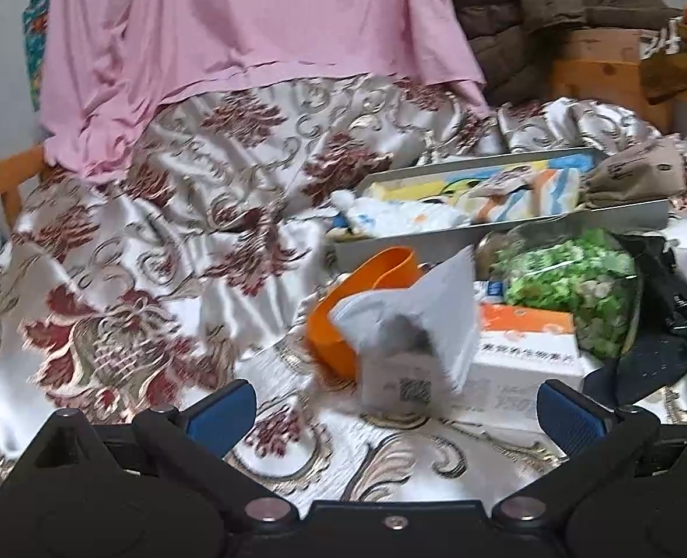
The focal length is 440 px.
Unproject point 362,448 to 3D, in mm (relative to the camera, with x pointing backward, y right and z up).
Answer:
(-210, 8, -86)

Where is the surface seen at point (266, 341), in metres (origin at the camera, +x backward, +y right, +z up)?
(-0.330, -0.060, -0.048)

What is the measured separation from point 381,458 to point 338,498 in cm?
3.1

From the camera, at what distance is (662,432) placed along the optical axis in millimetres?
76

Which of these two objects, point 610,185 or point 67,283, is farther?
point 610,185

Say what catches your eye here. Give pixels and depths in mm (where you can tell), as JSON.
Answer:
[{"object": "grey face mask", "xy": [415, 314], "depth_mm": 187}, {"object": "orange band", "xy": [344, 290]}, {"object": "satin bedspread", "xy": [171, 239], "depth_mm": 452}]

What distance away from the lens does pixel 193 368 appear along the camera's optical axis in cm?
27.0

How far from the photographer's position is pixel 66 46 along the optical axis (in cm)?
88.8

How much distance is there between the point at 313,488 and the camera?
7.53 inches

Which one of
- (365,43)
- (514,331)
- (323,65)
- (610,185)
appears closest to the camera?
(514,331)

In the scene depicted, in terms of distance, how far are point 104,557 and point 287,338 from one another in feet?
0.868

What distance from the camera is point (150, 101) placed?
941mm

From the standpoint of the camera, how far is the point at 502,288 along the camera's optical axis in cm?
31.7

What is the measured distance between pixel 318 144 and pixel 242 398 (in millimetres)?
604

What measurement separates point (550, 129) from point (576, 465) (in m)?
0.733

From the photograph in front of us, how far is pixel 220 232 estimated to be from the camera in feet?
1.852

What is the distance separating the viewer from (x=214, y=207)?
0.584m

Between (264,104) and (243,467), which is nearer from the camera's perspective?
(243,467)
